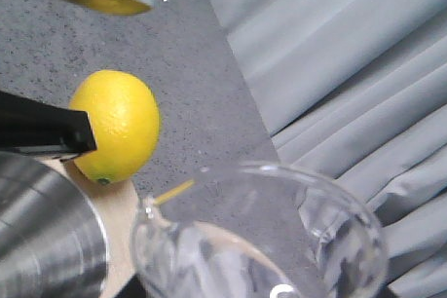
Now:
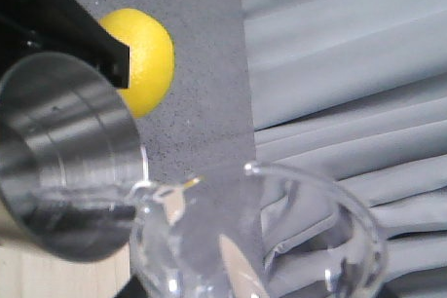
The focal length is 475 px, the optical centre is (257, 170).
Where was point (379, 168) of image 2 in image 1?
[402, 131]
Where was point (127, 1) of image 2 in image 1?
[104, 62]
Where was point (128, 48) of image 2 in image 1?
[84, 113]
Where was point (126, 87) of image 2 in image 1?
[94, 148]
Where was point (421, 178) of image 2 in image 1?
[445, 126]
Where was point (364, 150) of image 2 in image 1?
[380, 118]
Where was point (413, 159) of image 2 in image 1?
[432, 110]
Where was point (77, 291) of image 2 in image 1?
out of view
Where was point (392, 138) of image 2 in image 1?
[404, 97]
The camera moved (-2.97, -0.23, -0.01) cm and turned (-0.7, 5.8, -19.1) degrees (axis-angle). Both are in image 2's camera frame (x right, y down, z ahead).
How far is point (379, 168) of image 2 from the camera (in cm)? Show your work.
Same point in image 1: (402, 131)
Lens distortion: small
Without the rotation = (402, 131) rotated by (0.7, -5.8, 19.1) degrees = (357, 167)
Shift in x = 357 - 379 = -22 px
Pixels from centre = 357 - 257 = 100 px
Depth = (focal length × move right - pixels from centre × move ahead) / shift = (475 × (-2.97) - 100 × (-0.01)) / (-22) = (-1410.75 - (-1)) / (-22) = -1409.75 / (-22) = 64.1 cm
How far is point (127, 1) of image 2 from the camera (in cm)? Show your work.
Same point in image 1: (104, 62)
Lens distortion: small
Without the rotation = (104, 62) rotated by (0.7, -5.8, 19.1) degrees = (96, -2)
Shift in x = 96 - 127 = -31 px
Pixels from centre = 96 - 257 = -161 px
Depth = (focal length × move right - pixels from centre × move ahead) / shift = (475 × (-2.97) - (-161) × (-0.01)) / (-31) = (-1410.75 - 1.61) / (-31) = -1412.36 / (-31) = 45.6 cm
